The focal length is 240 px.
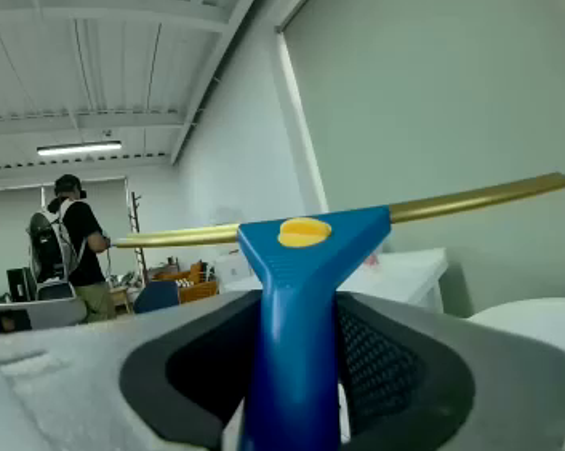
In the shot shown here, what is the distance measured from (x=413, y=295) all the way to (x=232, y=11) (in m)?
2.135

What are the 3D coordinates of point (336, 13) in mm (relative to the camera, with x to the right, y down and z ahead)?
(310, -1250, 1068)

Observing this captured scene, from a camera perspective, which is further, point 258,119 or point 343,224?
point 258,119

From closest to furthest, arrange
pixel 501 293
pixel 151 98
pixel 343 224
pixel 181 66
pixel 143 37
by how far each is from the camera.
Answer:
pixel 343 224 → pixel 501 293 → pixel 143 37 → pixel 181 66 → pixel 151 98

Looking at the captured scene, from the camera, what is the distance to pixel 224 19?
4.889 feet

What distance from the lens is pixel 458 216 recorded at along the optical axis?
0.866 meters

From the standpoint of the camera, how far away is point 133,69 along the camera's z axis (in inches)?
79.10

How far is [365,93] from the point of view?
1.092 meters

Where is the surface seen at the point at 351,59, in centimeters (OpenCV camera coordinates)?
(37.5, -90.8, 109.7)

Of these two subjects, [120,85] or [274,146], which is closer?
[274,146]

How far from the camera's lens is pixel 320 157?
1.495 meters

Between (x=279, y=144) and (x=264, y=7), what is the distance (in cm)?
111.1

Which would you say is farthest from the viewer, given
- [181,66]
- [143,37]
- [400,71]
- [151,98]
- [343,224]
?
[151,98]

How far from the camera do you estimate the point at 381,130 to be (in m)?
1.075

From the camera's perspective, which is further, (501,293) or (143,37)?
(143,37)

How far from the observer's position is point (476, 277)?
85.2cm

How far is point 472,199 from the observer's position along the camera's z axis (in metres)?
0.125

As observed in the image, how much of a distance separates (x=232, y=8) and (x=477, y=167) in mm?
2025

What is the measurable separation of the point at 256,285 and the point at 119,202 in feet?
15.090

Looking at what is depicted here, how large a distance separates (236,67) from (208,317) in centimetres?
239.9

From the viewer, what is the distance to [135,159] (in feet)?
14.881

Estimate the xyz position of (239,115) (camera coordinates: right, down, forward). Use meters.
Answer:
(-0.408, -0.981, 2.028)

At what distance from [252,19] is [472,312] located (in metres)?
2.467
